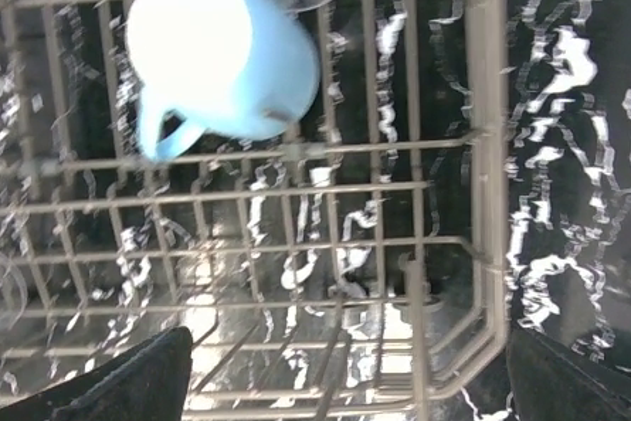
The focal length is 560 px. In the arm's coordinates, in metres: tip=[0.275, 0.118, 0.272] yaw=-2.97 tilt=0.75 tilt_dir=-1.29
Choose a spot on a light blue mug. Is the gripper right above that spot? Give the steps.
Light blue mug: pixel (224, 61)
Where the gripper would land: (391, 250)
Gap right in the image ~ -0.069 m
Gap up in the image ~ 0.101 m
Image right, in the arm's axes = (cos(yaw), sin(yaw)) = (cos(-2.97), sin(-2.97)) = (-0.985, -0.171)
Image up, in the arm's axes = (-sin(yaw), cos(yaw)) = (0.171, -0.985)
Move = gap right * image right + gap up * image up = -0.069 * (-0.985, -0.171) + 0.101 * (0.171, -0.985) = (0.085, -0.088) m
Goal = tip + move = (0.275, 0.118) + (0.085, -0.088) = (0.360, 0.030) m
Length of the move = sqrt(0.085**2 + (-0.088)**2) = 0.122 m
Lined up (within 0.02 m)? 0.122 >= 0.02, so no
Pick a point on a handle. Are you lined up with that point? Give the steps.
Handle: pixel (148, 139)
Where the gripper would land: (391, 250)
Gap right in the image ~ -0.131 m
Gap up in the image ~ 0.072 m
Image right, in the arm's axes = (cos(yaw), sin(yaw)) = (cos(-2.97), sin(-2.97)) = (-0.985, -0.171)
Image up, in the arm's axes = (-sin(yaw), cos(yaw)) = (0.171, -0.985)
Move = gap right * image right + gap up * image up = -0.131 * (-0.985, -0.171) + 0.072 * (0.171, -0.985) = (0.141, -0.049) m
Goal = tip + move = (0.275, 0.118) + (0.141, -0.049) = (0.416, 0.069) m
Length of the move = sqrt(0.141**2 + (-0.049)**2) = 0.149 m
Lined up (within 0.02 m)? 0.149 >= 0.02, so no
